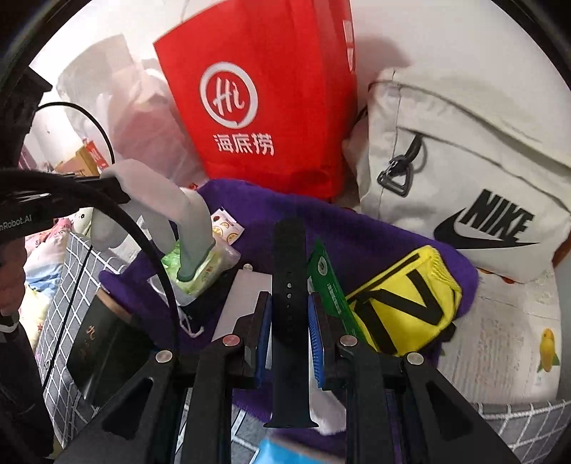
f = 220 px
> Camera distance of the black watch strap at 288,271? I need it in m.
around 0.128 meters
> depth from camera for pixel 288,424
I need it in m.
around 0.088 meters
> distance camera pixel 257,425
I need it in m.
around 0.142 meters
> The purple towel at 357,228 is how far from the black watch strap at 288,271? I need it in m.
around 0.126 meters
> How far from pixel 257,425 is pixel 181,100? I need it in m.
around 0.385 meters
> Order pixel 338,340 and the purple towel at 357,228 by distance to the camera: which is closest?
pixel 338,340
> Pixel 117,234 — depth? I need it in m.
around 0.114 meters
